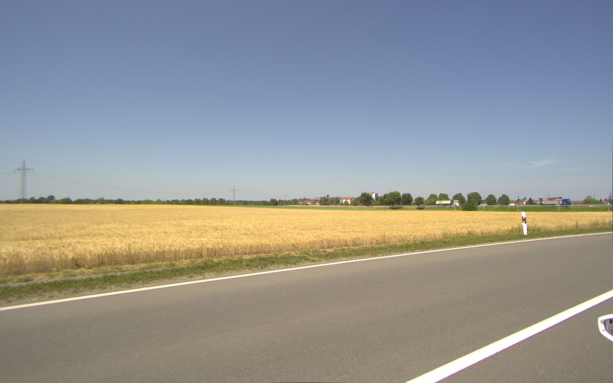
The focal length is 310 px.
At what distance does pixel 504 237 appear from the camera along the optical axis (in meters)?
11.3

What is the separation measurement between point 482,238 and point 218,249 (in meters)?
10.4

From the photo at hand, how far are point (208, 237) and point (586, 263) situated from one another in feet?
41.1

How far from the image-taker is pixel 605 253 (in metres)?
8.35

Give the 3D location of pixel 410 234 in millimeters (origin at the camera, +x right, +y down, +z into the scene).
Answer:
(6494, 2485, 20141)

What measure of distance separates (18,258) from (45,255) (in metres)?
0.69

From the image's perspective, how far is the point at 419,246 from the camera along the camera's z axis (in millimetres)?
9119

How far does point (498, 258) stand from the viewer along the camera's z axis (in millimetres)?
7520

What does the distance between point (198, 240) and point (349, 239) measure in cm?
809

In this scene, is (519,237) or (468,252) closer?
(468,252)

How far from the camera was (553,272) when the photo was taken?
6203 millimetres

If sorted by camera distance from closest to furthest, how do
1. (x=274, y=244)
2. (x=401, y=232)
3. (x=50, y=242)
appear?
(x=50, y=242), (x=274, y=244), (x=401, y=232)

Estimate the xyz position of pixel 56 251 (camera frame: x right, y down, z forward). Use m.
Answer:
(-8.45, 1.85, 10.51)

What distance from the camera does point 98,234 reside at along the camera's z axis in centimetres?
1516

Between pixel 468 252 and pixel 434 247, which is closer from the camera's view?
pixel 468 252

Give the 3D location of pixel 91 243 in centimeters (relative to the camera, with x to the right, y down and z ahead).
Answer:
(-799, 176, 1156)

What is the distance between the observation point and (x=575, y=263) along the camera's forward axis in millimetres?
6961

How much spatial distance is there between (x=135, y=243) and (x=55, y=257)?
2.41m

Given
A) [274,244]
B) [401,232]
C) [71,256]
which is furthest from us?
[401,232]

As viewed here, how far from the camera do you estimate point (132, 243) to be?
39.6 feet

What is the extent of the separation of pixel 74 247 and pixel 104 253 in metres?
0.91

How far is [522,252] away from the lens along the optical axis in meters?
8.30

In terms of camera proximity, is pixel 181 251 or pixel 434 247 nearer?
pixel 434 247
